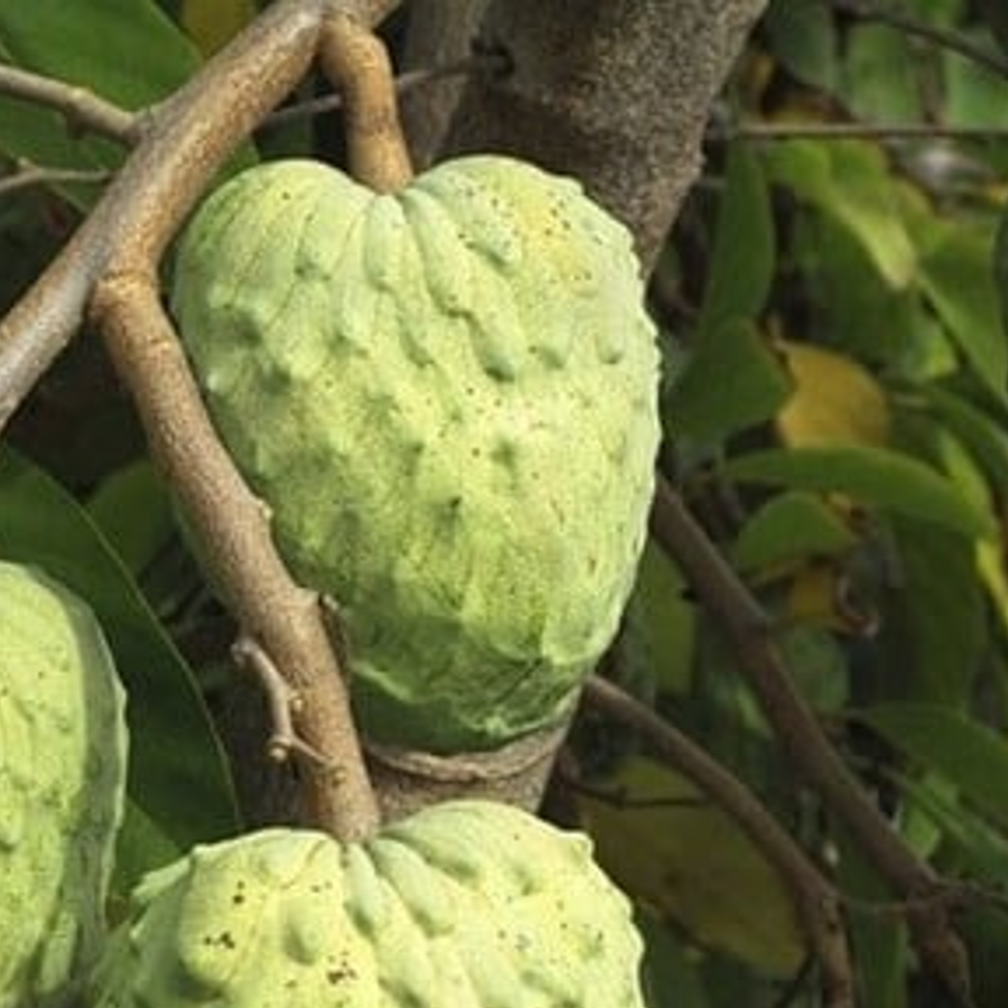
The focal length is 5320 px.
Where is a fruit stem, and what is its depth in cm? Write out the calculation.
Location: (365, 103)
Edge pixels: (341, 19), (393, 190)
Apparent size = sqrt((393 - 341)^2 + (190 - 19)^2) = 179 px
True size: about 3.3 cm
Distance from the camera = focal length * true size / apparent size = 5320 * 3.3 / 179 = 98.1 cm
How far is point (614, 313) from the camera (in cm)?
95.8
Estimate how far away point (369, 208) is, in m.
0.957
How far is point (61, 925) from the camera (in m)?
0.971
